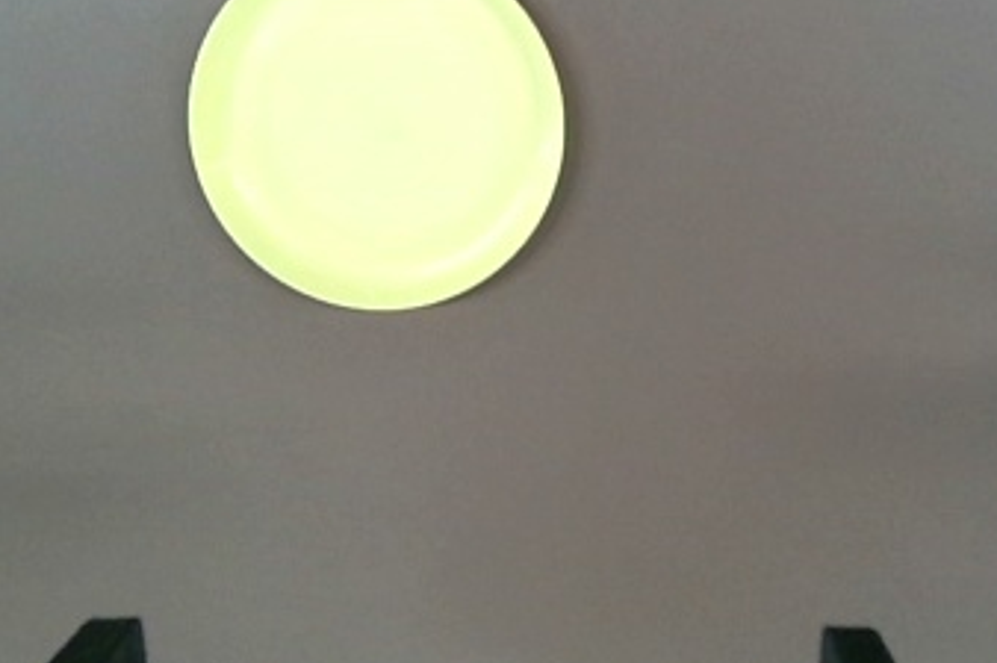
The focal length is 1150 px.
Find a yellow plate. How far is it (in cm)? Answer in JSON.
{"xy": [376, 95], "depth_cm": 57.0}
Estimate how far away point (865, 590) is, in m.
0.619
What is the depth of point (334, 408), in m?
0.609
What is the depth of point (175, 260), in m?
0.595
